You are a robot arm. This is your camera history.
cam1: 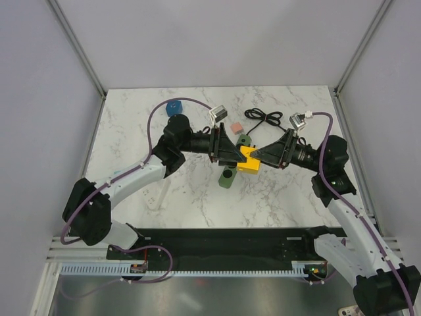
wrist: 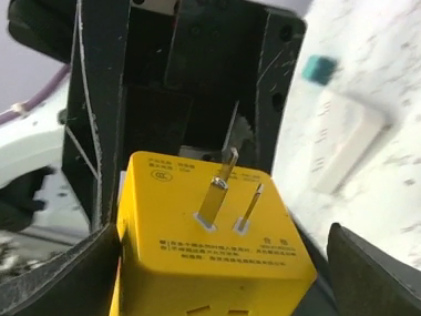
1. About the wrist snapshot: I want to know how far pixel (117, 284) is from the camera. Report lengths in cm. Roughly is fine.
14
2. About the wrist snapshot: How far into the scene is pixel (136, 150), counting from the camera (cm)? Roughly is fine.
23
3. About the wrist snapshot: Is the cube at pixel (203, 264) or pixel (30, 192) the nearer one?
cube at pixel (203, 264)
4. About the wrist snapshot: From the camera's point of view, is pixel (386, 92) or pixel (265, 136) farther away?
pixel (386, 92)
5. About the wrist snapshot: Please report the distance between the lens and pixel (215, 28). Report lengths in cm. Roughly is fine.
21
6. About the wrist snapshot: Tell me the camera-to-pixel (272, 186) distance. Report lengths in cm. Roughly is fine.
17
